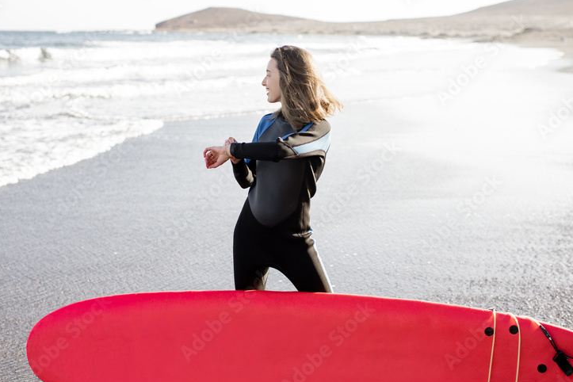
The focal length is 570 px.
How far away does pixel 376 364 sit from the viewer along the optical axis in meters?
2.52

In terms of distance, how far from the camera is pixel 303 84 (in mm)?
2451

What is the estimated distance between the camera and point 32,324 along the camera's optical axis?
3.22 m

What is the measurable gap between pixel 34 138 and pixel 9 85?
10092 millimetres

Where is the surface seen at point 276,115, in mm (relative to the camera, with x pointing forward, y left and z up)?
(2584, 47, 339)

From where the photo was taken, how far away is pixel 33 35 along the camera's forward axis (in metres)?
61.6

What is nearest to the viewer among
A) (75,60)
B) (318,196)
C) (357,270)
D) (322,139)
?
(322,139)

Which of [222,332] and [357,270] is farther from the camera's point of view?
[357,270]

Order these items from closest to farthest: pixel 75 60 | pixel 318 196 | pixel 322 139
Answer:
pixel 322 139 → pixel 318 196 → pixel 75 60

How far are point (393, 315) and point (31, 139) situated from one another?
760cm

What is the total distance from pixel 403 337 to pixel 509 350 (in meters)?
0.44

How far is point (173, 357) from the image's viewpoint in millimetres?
2552

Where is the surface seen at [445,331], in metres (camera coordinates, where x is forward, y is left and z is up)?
(2.53, -0.70, -0.62)

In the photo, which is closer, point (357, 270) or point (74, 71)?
point (357, 270)

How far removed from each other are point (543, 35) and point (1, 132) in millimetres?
72850

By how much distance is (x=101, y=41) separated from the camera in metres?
47.6

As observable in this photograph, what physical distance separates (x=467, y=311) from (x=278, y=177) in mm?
1027

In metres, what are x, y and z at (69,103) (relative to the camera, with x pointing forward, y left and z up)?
(13.36, 5.10, 2.05)

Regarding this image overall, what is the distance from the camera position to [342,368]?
2.53 meters

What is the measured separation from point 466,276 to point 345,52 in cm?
3783

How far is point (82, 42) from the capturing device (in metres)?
46.3

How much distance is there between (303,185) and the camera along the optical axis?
252 centimetres

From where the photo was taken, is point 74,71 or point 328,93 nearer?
point 328,93
